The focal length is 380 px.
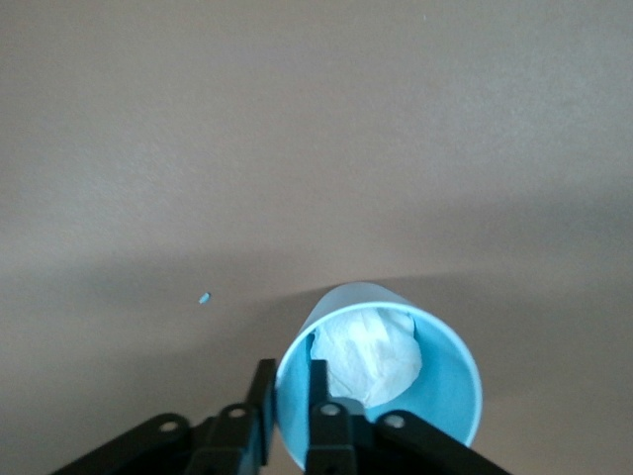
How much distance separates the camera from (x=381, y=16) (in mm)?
199

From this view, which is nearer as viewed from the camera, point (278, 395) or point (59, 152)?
point (278, 395)

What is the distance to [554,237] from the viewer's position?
209 mm

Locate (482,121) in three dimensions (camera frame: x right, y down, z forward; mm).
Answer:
(87, -63, 203)

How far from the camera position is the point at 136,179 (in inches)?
8.39

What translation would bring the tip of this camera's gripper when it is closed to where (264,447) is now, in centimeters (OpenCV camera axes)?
(-0.7, 1.0, -3.7)

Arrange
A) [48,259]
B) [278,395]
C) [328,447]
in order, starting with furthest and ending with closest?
[48,259] → [278,395] → [328,447]

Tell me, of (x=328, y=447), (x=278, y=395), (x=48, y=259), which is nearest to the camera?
(x=328, y=447)

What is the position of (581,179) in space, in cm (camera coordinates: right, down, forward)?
(14.2, -3.2, 20.5)

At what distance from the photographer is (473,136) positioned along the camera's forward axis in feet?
0.67

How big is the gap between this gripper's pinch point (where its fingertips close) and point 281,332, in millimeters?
55

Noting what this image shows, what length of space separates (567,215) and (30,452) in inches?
13.69

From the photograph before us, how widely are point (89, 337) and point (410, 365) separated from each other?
18.6 cm

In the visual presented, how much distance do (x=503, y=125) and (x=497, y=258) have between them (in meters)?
0.07

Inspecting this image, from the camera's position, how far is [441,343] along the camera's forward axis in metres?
0.17

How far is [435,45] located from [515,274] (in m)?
0.13

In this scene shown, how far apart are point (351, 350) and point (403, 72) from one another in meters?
0.15

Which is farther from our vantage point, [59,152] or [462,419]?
[59,152]

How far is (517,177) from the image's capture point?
8.11 inches

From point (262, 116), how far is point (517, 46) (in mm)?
139

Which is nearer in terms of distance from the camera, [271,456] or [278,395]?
[278,395]

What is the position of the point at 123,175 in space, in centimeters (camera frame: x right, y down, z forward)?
(-11.0, -3.6, 21.3)

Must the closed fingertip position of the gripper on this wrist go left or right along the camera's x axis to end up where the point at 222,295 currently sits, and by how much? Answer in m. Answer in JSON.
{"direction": "left", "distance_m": 0.045}

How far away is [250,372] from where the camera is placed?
221 mm

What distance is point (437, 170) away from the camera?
20.7 centimetres

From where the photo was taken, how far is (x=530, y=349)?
217mm

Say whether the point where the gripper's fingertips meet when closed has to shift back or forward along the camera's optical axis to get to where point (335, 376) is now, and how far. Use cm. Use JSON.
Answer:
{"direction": "forward", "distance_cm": 2.6}
